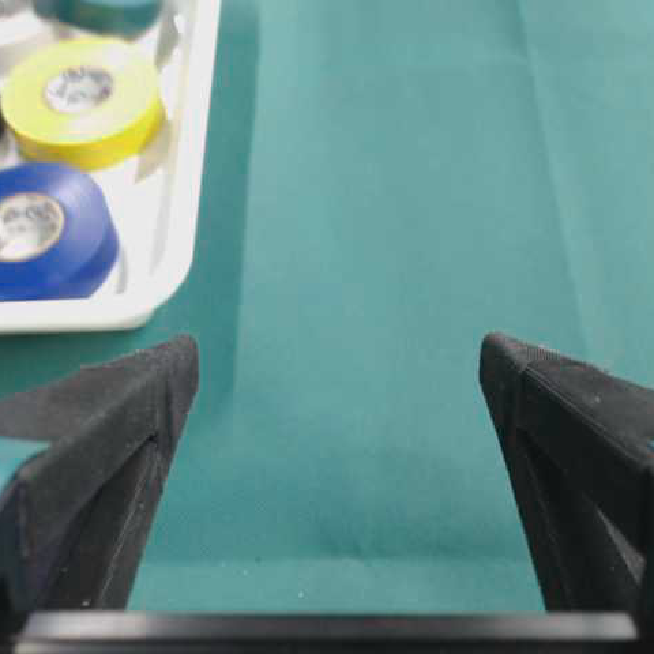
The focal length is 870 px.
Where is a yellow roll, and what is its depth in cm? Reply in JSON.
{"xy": [82, 105], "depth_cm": 41.5}
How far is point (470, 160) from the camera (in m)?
0.400
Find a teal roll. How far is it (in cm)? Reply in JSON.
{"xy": [100, 21], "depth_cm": 44.1}
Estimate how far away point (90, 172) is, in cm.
40.9
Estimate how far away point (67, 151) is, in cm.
39.7
